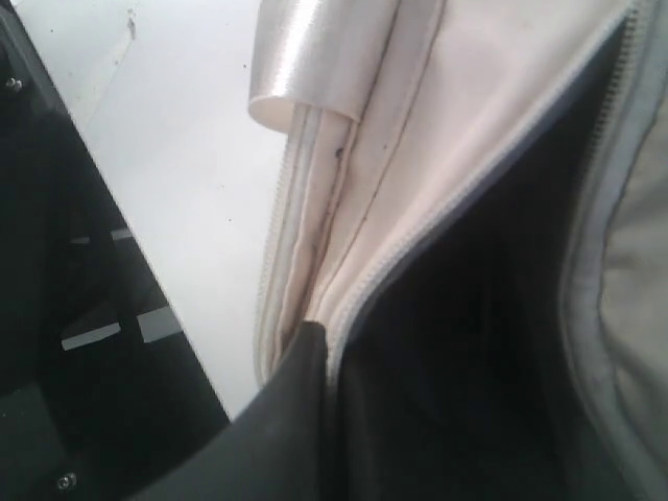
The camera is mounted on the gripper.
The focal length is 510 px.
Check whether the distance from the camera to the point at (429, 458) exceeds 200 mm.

no

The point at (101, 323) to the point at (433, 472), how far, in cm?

A string stretched from the point at (101, 323) to the point at (433, 472) would measure 30.9 cm.

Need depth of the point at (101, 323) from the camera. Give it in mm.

The z-distance from the camera to the point at (101, 323) is 329 mm.

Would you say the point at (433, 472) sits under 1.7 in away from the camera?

no

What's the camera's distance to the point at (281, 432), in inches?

The estimated depth of the point at (281, 432) from the camera is 2.9 in.

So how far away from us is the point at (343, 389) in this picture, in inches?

The z-distance from the camera to the point at (343, 389) is 3.6 in.

